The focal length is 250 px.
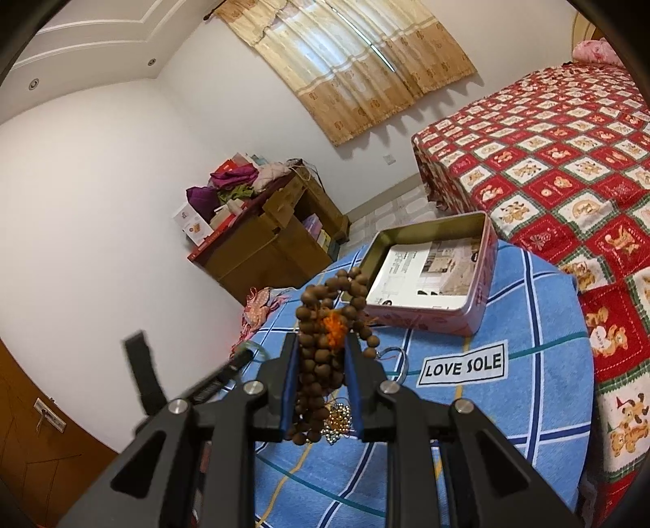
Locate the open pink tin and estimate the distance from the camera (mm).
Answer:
[431, 272], 327 mm

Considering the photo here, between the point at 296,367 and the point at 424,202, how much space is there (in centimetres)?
196.0

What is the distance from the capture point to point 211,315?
56.18 inches

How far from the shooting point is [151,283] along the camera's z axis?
116.9cm

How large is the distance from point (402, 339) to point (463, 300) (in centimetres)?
8.9

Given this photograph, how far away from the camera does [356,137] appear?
1.90m

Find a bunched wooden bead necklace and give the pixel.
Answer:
(325,345)

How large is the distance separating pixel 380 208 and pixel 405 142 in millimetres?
673

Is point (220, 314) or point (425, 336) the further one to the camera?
point (220, 314)

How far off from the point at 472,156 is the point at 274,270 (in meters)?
1.16

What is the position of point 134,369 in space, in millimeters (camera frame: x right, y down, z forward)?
(-170, 86, 174)

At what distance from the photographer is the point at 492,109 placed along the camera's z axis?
65.8 centimetres

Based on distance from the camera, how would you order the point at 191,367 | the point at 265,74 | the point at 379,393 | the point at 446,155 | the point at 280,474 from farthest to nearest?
the point at 265,74 > the point at 191,367 > the point at 446,155 > the point at 280,474 > the point at 379,393

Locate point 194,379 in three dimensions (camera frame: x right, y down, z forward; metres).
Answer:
(-0.667, 0.556, 1.155)

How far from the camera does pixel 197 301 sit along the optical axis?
1.38 meters

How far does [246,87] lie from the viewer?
1.69m

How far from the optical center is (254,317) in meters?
1.31

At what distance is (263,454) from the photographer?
0.888 feet

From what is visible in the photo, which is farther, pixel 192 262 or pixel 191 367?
pixel 192 262
